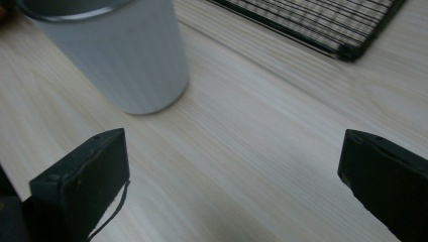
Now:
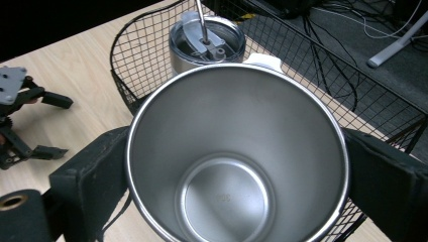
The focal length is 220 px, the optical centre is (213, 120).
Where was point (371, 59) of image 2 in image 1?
out of view
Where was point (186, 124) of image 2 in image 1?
out of view
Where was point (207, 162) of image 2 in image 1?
out of view
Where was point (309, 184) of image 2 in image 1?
out of view
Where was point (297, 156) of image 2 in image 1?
out of view
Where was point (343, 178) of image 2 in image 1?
out of view
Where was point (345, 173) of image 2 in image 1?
out of view
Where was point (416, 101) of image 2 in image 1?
out of view
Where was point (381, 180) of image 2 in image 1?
on the gripper
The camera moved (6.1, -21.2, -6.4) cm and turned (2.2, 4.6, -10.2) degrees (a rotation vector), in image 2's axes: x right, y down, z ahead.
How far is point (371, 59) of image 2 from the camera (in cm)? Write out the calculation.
Match in image 1: out of view, so can't triangulate
Depth by eye ≈ 138.9 cm
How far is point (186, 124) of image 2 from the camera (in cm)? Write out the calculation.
Match in image 1: out of view, so can't triangulate
Depth by eye ≈ 10.3 cm
